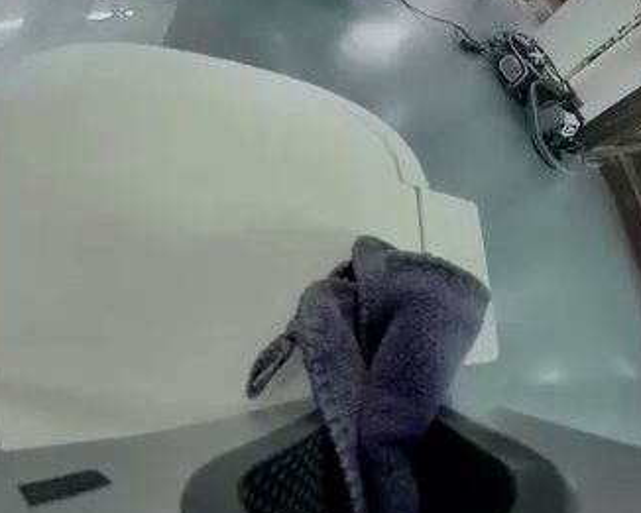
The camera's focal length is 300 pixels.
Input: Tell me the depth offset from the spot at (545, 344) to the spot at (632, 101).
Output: It's 14.8 centimeters deeper.
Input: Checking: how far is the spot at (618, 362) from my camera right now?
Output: Depth: 72.6 centimeters.
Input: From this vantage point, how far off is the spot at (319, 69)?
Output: About 74.3 centimeters from the camera.
